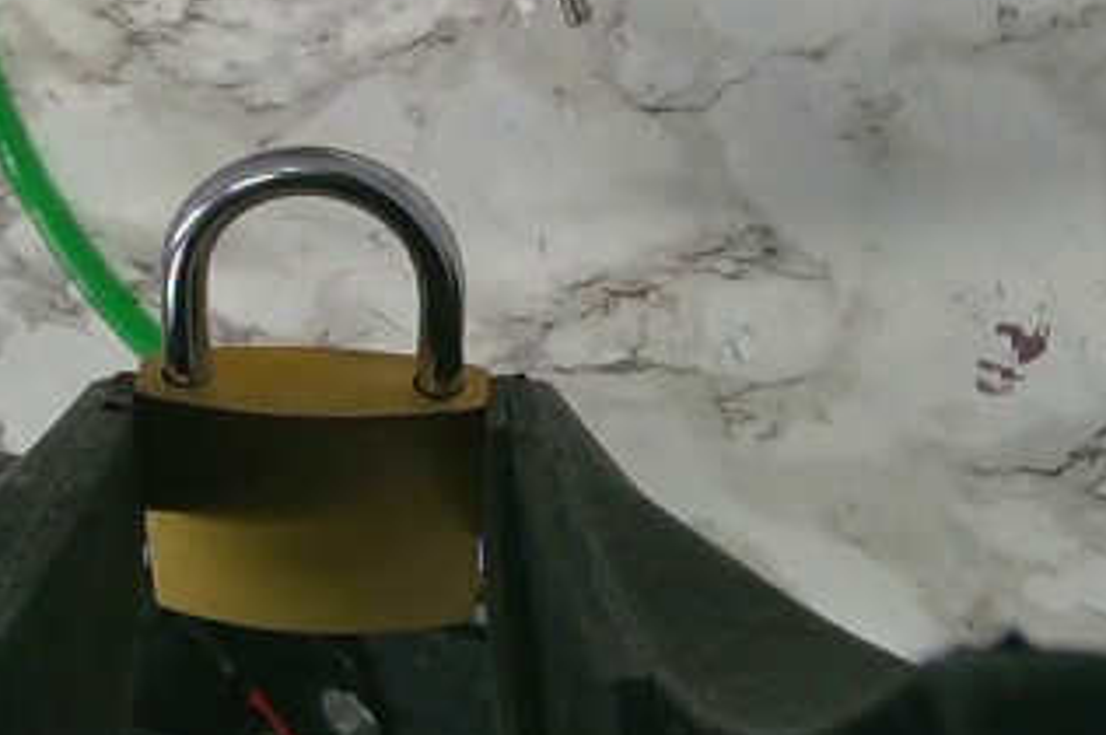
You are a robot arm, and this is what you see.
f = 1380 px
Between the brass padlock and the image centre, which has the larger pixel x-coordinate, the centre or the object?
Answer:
the centre
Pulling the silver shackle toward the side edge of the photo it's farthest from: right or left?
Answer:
right
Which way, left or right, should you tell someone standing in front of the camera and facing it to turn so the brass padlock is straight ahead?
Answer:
right
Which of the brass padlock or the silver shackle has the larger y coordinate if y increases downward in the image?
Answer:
the brass padlock
